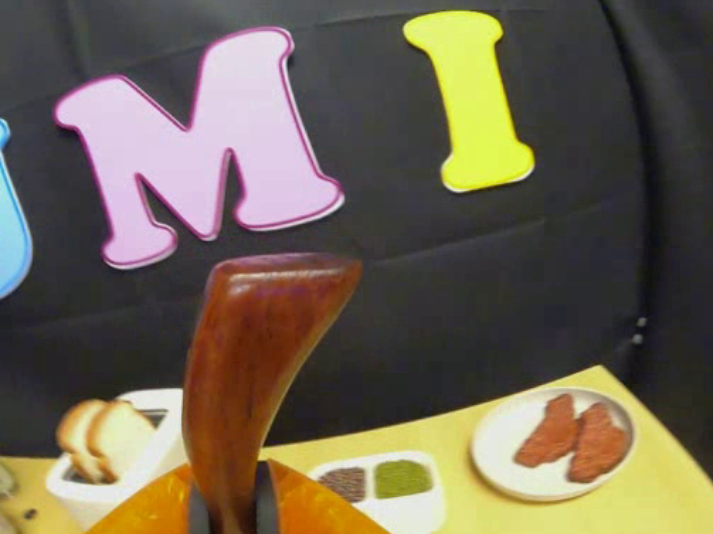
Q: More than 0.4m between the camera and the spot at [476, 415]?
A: yes
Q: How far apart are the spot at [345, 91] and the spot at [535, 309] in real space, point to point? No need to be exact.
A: ~0.48m
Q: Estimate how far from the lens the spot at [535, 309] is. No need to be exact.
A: ~0.72m
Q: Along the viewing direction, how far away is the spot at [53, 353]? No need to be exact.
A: ~0.61m
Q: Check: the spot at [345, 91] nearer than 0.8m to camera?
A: yes
